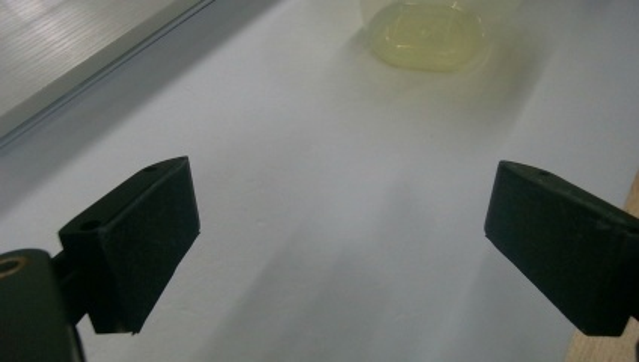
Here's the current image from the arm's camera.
1. Range to point x=445, y=285 in m?
Roughly 0.129 metres
2. Work out how far point x=190, y=331 is from the camera's viewpoint. I need it in m.
Roughly 0.125 metres
3. Estimate the camera's range to point x=124, y=71. I need it in m.
Roughly 0.203 metres
4. Estimate how far from the lens point x=15, y=243 is. I need it in m.
Roughly 0.149 metres
5. I need to know which of point x=576, y=20 and point x=544, y=328 is farther from the camera.
Point x=576, y=20
6. For this image, determine the depth of point x=312, y=174. I need it in m.
Roughly 0.159 metres
